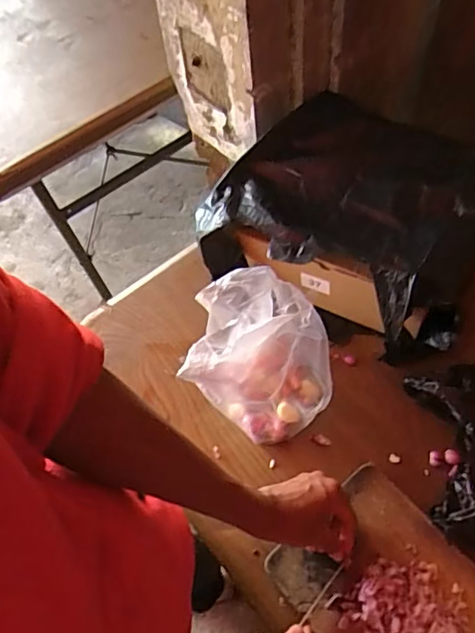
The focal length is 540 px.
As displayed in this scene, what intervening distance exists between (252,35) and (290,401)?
0.466 metres

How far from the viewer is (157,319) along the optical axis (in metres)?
0.758

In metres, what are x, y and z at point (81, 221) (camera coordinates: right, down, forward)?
(-0.502, -0.305, 1.788)

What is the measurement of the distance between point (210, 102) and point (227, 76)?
8.5 centimetres

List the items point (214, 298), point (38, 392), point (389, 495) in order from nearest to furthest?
point (38, 392), point (214, 298), point (389, 495)

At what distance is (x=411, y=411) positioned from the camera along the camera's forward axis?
25.48 inches

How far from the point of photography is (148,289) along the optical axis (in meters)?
0.782

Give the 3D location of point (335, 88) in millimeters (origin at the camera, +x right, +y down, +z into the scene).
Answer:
(146, -337, 794)

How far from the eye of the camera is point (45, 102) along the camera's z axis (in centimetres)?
98.6

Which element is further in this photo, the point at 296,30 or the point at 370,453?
the point at 296,30

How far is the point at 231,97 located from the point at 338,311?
35.0 cm

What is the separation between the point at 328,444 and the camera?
636 mm

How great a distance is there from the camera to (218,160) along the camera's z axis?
948 mm

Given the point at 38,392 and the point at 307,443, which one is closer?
the point at 38,392

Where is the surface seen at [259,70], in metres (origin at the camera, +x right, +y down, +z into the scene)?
(0.032, -0.335, 0.738)

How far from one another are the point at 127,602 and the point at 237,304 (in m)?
0.275

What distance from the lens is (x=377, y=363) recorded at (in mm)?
684

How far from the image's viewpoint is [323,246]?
637 mm

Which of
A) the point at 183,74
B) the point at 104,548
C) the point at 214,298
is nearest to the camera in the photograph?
the point at 104,548

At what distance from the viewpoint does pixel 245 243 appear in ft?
2.238

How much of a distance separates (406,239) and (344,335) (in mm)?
153

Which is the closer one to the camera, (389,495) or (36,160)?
(389,495)

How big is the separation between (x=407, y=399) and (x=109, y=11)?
0.997 metres
